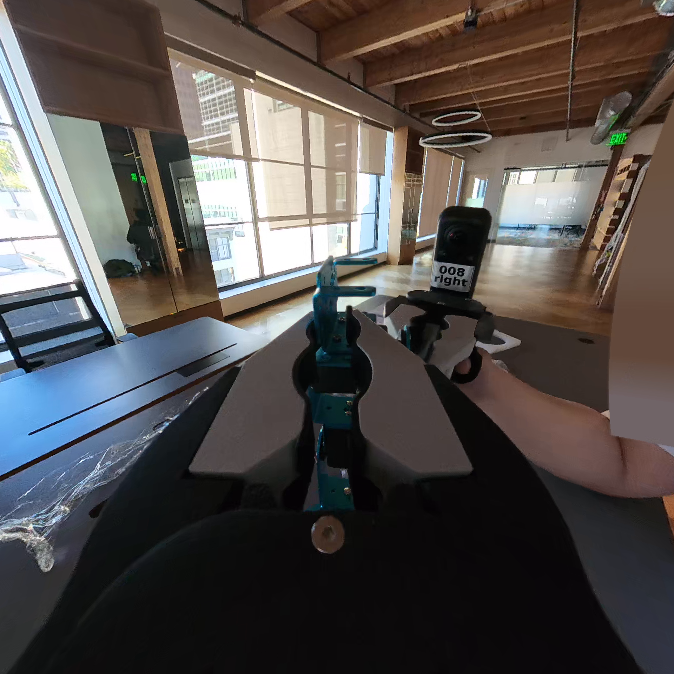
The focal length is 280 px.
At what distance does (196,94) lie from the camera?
2.990m

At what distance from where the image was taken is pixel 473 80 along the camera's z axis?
15.750ft

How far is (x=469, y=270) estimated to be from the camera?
0.275 meters

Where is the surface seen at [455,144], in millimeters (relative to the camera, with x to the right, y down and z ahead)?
(1528, -2486, 3657)

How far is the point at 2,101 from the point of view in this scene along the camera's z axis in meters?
2.092

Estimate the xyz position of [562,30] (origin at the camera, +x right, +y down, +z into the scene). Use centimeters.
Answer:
(265.8, -361.0, 333.3)

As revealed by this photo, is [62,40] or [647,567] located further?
[62,40]

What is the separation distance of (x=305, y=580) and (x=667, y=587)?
477mm

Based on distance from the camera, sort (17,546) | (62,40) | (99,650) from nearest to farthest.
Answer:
(99,650) < (17,546) < (62,40)

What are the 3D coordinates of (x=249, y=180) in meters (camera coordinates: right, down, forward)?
(-1.200, -2.142, 3.873)

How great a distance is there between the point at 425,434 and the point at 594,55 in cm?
663.1

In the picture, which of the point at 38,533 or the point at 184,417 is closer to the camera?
the point at 184,417

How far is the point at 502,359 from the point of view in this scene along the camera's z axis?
703 mm

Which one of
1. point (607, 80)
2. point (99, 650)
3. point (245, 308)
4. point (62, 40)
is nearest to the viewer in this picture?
point (99, 650)

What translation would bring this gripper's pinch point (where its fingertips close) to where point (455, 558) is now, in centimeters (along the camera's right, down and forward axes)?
(2.0, 5.1, -10.6)

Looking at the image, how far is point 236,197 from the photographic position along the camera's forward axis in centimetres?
379.3

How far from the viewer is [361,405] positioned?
0.260 feet

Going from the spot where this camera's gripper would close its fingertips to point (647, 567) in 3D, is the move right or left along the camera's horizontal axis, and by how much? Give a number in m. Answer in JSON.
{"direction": "right", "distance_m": 0.337}

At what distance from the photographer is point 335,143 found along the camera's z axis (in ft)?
16.055

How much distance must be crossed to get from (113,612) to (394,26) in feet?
16.075

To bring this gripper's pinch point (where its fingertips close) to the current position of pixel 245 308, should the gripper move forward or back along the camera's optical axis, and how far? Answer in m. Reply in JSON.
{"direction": "forward", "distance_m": 3.817}

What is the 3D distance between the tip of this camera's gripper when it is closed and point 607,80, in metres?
8.033

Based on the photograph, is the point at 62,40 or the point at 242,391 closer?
the point at 242,391

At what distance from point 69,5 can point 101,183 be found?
3.782 ft

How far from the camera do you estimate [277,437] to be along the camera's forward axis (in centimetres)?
7.2

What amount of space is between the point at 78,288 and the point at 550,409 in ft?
8.181

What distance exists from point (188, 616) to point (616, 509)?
528mm
